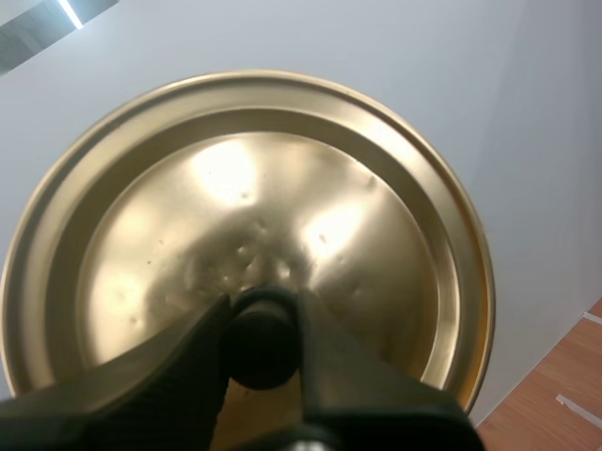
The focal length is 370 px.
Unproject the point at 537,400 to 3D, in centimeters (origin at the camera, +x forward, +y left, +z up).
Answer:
(61.3, -39.0, -30.0)

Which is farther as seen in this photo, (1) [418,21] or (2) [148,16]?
(1) [418,21]

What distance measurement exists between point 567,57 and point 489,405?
0.57 m

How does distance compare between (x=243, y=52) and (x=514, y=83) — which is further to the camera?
(x=514, y=83)

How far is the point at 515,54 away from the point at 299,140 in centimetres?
50.1

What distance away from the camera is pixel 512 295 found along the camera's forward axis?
0.59 m

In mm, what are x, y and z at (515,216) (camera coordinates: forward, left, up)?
(565, -324, 12)

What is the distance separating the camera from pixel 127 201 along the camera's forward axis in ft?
0.53

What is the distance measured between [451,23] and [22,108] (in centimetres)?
50.0

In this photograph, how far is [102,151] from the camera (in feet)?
0.51

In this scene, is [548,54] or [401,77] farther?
[548,54]

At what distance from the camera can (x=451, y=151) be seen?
504 mm

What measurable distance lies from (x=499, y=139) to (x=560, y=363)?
0.42 metres

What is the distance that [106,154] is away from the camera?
15.4cm

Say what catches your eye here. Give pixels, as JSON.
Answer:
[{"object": "gold lid", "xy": [245, 236]}]

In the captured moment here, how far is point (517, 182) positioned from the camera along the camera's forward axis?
0.55 metres

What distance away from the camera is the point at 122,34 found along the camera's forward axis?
35.7cm

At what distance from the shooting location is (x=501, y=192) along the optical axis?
0.55 m
